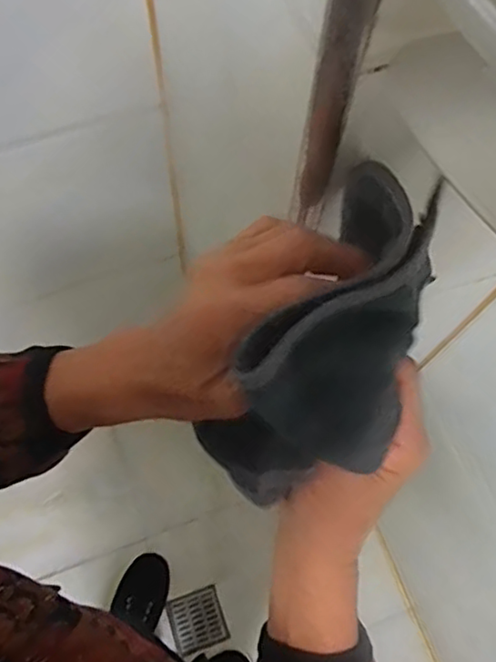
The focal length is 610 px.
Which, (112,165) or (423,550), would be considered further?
(423,550)

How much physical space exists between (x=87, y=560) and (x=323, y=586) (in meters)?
0.986

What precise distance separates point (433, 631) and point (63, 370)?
3.510 feet

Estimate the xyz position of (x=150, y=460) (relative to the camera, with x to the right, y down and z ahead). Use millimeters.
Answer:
(-191, 252, 1211)

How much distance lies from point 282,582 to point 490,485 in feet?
1.997

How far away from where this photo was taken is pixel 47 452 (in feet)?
1.119

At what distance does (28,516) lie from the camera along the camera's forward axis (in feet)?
3.831

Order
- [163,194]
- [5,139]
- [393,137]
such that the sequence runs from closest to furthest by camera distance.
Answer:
[393,137], [5,139], [163,194]

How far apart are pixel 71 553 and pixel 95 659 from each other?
930mm

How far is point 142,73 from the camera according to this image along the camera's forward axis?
0.519 metres

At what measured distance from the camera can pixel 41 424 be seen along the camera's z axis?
1.063 feet

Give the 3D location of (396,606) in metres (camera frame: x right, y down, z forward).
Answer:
(0.273, 0.506, 1.155)

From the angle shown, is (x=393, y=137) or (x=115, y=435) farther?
(x=115, y=435)

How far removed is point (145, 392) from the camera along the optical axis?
28.8 centimetres

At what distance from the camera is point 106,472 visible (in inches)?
47.33

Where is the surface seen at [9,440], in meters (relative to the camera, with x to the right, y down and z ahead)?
(-0.127, 0.058, 0.328)

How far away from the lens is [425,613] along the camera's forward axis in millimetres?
1151

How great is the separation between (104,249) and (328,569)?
0.553m

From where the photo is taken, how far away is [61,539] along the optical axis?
1.176m

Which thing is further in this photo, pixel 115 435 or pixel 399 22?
pixel 115 435

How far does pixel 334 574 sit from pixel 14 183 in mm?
475

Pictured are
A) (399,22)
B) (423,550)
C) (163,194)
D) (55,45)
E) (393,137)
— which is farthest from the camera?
(423,550)

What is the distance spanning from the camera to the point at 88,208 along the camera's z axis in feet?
2.206
